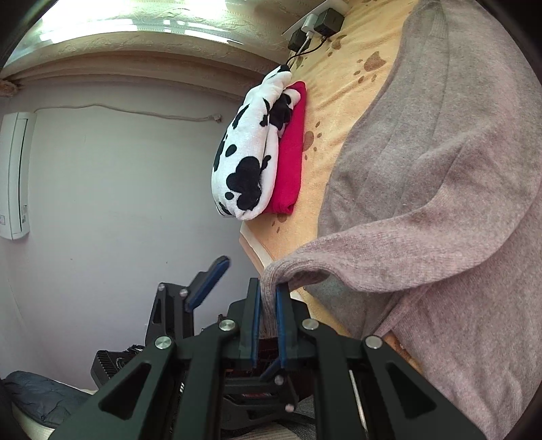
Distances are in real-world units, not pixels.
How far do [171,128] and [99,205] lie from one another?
1.846 feet

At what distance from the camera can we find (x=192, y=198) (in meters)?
1.038

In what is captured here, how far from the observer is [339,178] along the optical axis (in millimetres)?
229

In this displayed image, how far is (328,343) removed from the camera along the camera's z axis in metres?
0.068

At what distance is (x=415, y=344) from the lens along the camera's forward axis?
0.118 meters

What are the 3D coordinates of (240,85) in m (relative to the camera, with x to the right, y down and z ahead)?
(-0.121, -0.654, 0.770)

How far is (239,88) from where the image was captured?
78.5 centimetres

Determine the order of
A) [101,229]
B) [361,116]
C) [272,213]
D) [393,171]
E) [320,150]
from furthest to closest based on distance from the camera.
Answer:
[101,229] → [272,213] → [320,150] → [361,116] → [393,171]

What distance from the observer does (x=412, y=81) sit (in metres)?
0.136

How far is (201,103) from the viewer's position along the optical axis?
36.53 inches

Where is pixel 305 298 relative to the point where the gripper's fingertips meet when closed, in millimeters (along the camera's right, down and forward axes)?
(52, 58, 146)

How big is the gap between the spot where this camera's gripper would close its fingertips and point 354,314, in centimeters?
11.0

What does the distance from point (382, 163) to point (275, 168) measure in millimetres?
184

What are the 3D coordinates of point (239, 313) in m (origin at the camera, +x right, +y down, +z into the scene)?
(-0.013, 0.040, 0.094)

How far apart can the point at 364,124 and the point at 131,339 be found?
1511 mm

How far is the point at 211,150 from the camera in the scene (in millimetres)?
1020

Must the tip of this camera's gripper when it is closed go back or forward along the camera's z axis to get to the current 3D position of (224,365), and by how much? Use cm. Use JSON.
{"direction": "back", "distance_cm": 6.2}

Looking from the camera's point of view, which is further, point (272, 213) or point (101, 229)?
point (101, 229)

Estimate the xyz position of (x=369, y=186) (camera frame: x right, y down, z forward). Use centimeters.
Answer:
(10.2, -4.4, 18.7)

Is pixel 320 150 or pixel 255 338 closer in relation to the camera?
pixel 255 338

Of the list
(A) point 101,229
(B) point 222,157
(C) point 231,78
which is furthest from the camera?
(A) point 101,229

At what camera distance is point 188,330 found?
0.169 m

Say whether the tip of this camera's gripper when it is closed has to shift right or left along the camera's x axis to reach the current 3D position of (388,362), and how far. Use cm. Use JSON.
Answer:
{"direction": "right", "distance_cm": 4.2}

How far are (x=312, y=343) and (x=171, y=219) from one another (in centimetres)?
107.5

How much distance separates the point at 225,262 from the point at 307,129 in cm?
27.8

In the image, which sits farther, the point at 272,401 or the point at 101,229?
the point at 101,229

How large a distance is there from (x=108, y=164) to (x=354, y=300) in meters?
1.186
